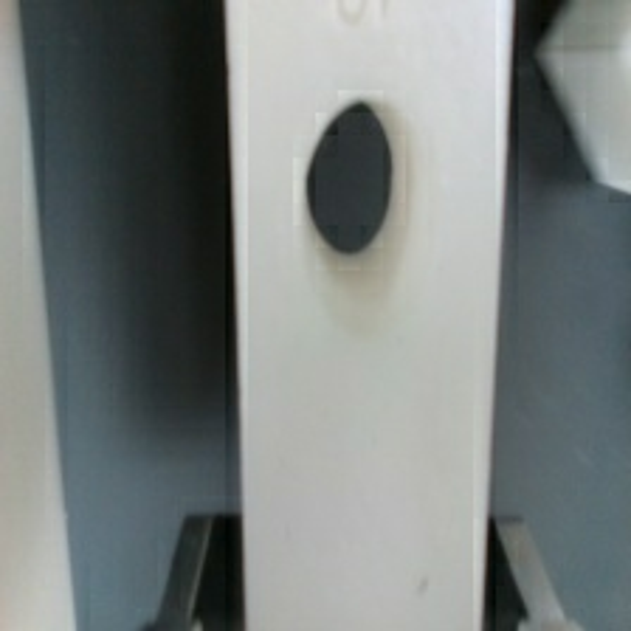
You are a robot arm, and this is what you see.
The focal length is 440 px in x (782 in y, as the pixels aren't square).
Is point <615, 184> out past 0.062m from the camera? Yes
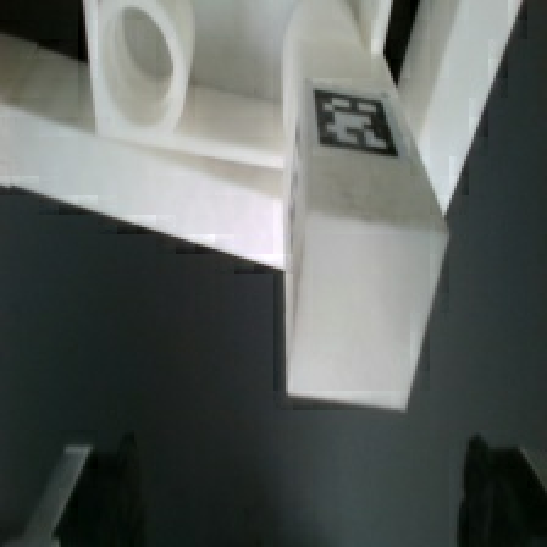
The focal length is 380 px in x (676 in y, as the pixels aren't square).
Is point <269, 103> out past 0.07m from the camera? Yes
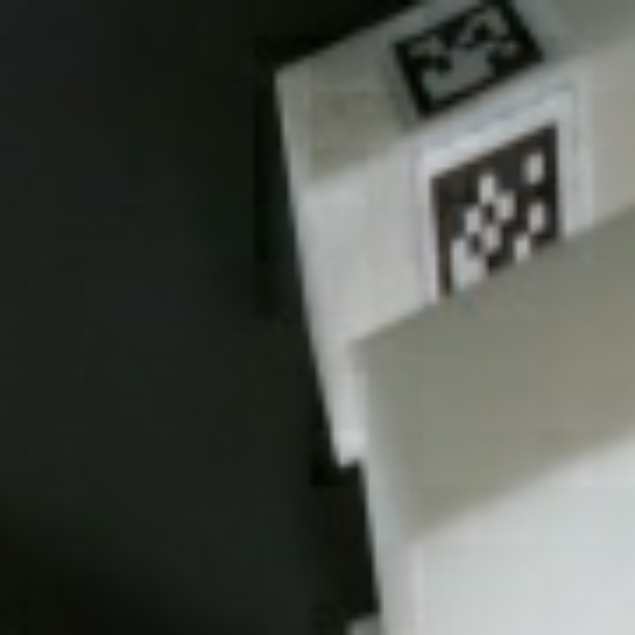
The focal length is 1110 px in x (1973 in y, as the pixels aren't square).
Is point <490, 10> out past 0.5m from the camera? No
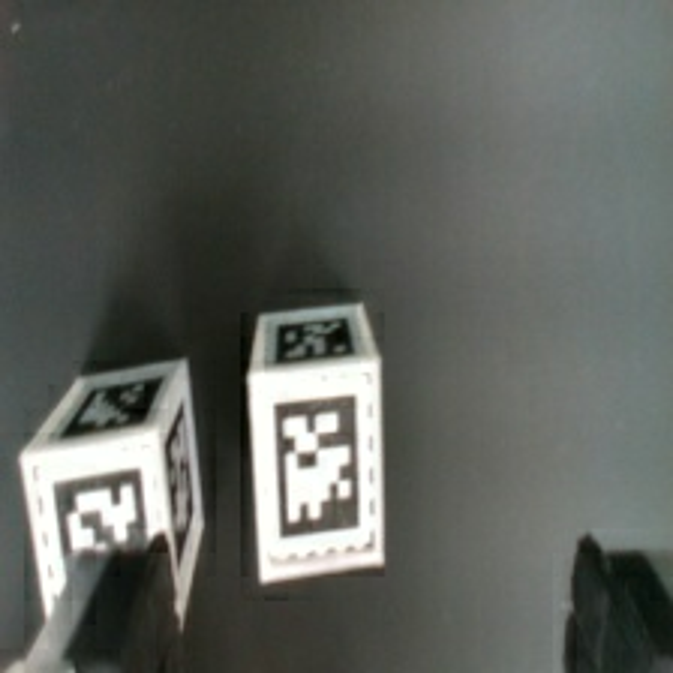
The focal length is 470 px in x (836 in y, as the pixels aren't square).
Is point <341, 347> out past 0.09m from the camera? Yes
